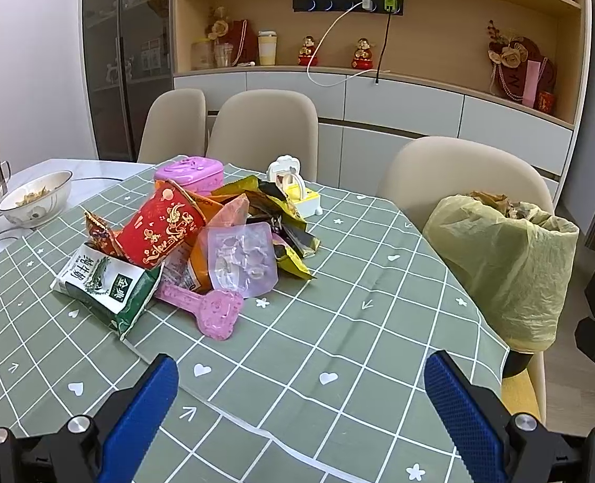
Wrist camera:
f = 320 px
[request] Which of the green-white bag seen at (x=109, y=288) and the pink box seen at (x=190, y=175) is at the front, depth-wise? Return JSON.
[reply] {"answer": "green-white bag"}
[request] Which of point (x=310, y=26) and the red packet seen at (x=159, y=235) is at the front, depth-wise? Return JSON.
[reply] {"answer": "red packet seen at (x=159, y=235)"}
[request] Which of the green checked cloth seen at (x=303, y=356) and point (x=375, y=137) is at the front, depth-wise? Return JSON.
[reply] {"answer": "green checked cloth seen at (x=303, y=356)"}
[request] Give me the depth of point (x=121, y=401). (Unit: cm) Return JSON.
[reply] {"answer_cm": 7.2}
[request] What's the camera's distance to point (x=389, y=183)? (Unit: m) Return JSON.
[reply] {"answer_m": 0.524}
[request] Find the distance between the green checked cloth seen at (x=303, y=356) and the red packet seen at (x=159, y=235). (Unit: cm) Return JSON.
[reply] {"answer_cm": 16.0}
